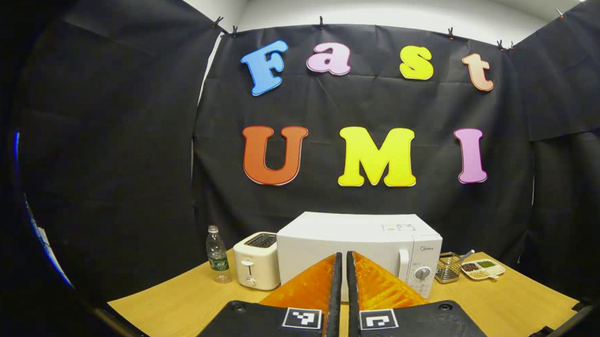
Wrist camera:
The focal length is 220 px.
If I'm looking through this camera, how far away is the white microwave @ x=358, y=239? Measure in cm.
~45.7cm.
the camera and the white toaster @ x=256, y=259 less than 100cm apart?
Yep.
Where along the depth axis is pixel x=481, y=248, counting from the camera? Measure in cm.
~68.6cm.
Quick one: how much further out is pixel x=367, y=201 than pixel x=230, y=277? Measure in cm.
~27.5cm.
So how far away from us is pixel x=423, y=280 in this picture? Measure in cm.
~40.5cm.
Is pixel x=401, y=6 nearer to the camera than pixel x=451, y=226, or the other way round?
Pixel x=451, y=226.
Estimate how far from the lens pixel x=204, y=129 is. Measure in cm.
~100.1cm.
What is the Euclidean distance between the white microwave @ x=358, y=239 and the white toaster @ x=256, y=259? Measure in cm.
~28.9cm.
